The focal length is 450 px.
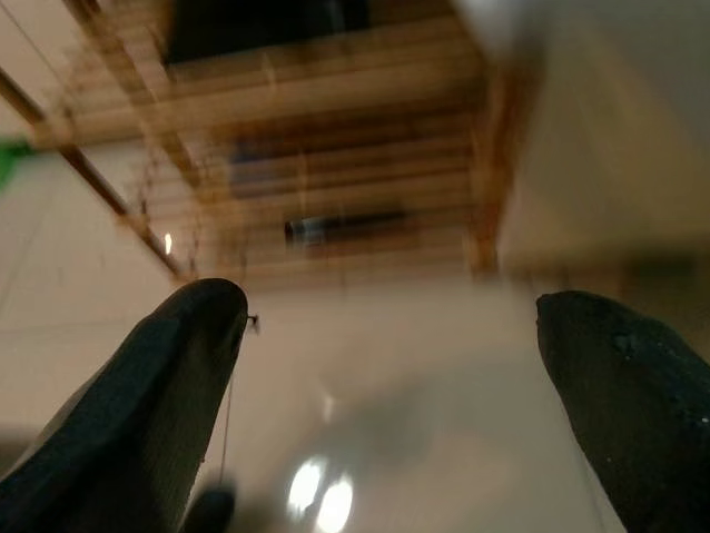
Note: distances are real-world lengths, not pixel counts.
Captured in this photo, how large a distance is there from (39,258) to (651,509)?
47.28 inches

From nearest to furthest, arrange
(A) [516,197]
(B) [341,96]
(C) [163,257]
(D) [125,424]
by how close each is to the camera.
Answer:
(D) [125,424]
(B) [341,96]
(A) [516,197]
(C) [163,257]

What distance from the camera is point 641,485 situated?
7.0 cm

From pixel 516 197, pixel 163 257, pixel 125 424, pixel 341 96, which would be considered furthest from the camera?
pixel 163 257

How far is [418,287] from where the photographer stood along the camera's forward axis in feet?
2.75

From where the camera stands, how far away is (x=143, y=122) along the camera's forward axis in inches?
20.87

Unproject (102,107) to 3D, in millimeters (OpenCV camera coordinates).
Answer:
(-302, -191, 535)

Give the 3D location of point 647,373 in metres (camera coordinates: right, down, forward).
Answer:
(0.043, 0.016, 0.066)

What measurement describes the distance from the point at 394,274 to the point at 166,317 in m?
0.79

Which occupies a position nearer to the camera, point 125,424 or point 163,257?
point 125,424

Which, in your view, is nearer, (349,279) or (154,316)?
(154,316)

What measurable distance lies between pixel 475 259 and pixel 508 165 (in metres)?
0.28

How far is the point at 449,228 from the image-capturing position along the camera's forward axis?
2.784 ft

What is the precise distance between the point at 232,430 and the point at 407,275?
41.3 cm

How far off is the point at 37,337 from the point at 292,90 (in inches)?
29.40

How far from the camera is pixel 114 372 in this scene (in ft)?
0.21

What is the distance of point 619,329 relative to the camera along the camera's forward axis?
0.07 metres

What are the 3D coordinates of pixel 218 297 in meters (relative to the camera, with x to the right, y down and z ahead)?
(-0.027, 0.006, 0.088)

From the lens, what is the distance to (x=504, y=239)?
2.472 ft

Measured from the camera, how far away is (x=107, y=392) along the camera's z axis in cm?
6.1

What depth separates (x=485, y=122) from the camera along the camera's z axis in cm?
55.2

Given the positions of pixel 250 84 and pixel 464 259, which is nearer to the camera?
pixel 250 84

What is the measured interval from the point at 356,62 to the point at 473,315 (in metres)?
0.49
